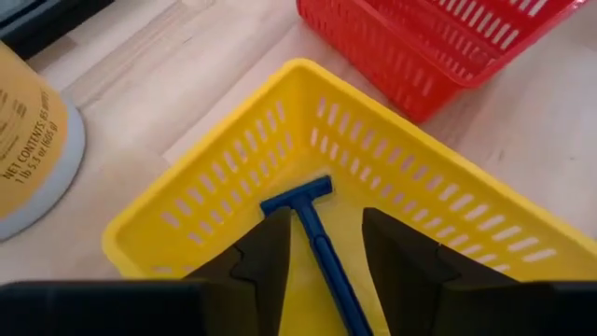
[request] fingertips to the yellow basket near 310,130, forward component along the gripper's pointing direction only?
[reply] 6.8 cm
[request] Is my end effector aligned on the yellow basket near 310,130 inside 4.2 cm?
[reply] yes
